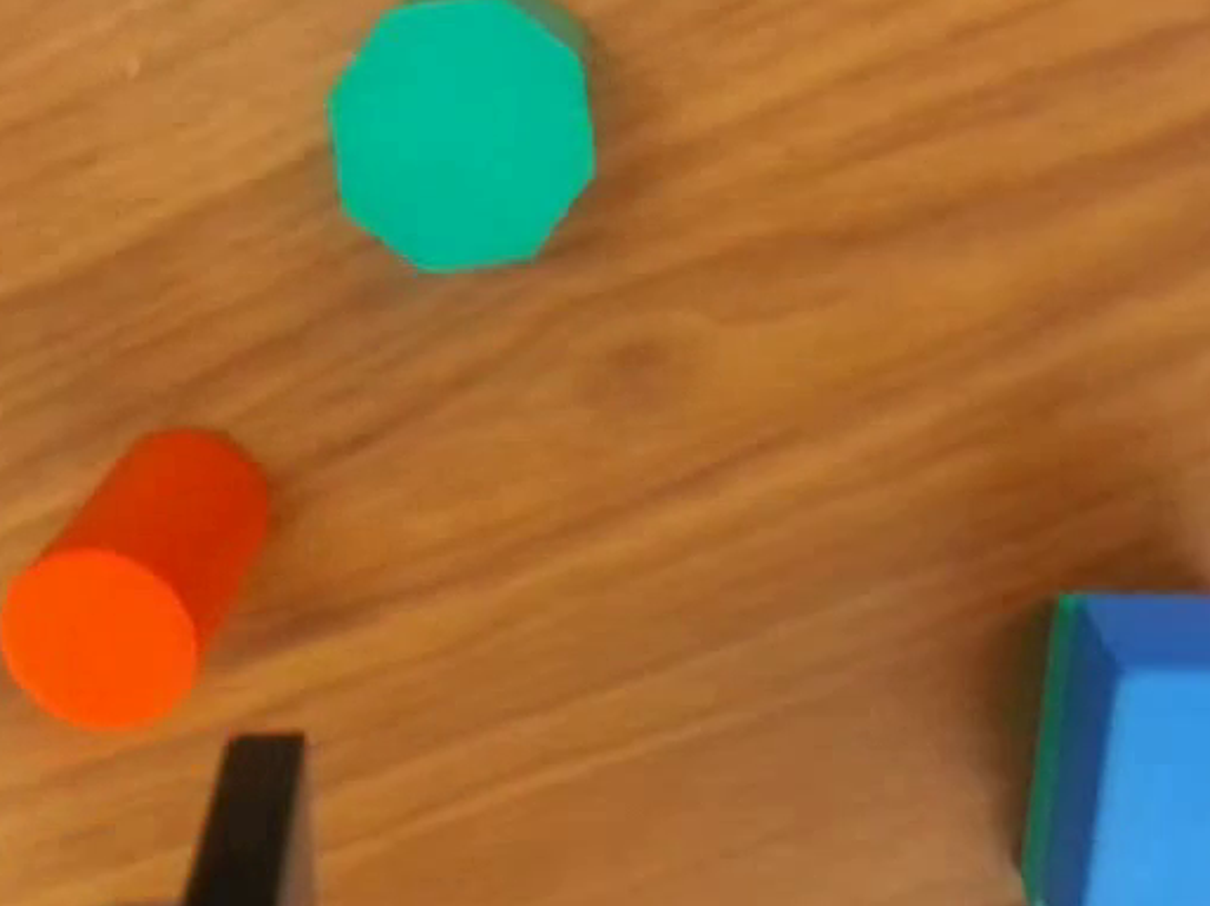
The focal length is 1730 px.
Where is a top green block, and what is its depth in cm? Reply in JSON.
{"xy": [456, 107], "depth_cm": 24.4}
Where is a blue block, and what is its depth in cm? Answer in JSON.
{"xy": [1180, 673], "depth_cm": 26.5}
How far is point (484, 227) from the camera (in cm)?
25.2
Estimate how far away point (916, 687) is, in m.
0.318
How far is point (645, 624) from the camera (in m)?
0.319
